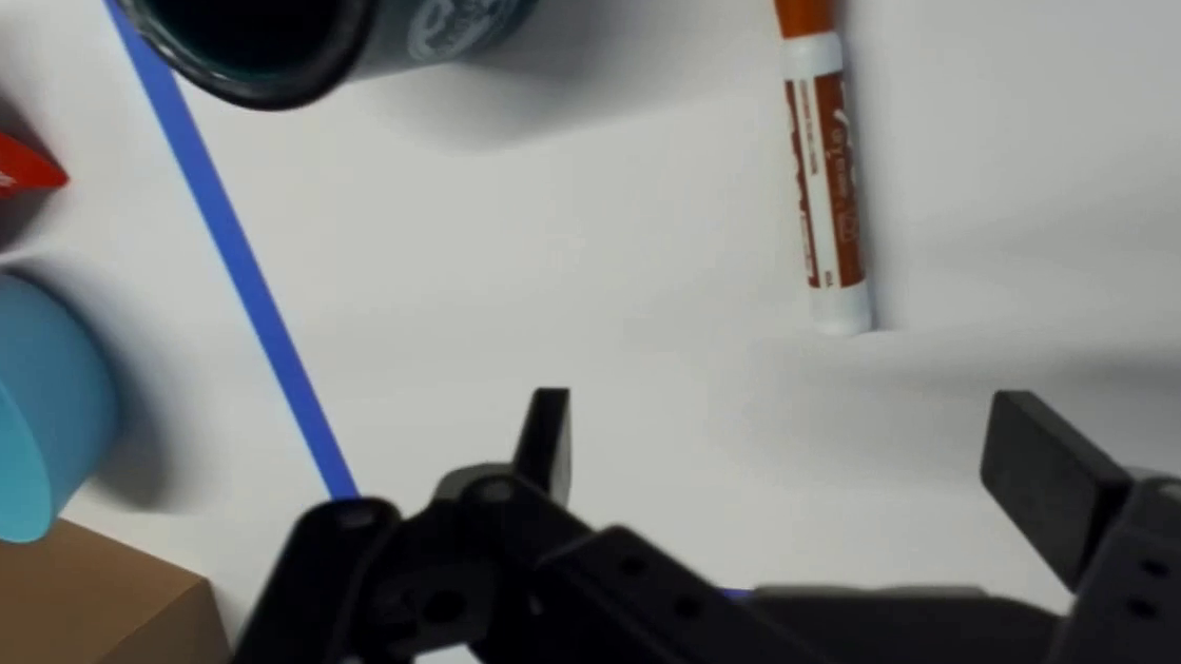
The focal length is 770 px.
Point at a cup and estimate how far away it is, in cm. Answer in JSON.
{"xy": [466, 10], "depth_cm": 22.3}
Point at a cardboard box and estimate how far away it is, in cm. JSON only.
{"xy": [84, 621], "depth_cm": 49.6}
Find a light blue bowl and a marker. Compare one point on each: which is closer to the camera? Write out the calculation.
Light blue bowl: at (63, 391), depth ≈ 43.1 cm
Marker: at (826, 170), depth ≈ 23.5 cm
Comparison: 23.5 < 43.1
Answer: marker
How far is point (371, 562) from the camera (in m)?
0.099
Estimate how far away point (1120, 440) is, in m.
0.251
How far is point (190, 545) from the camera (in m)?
0.525
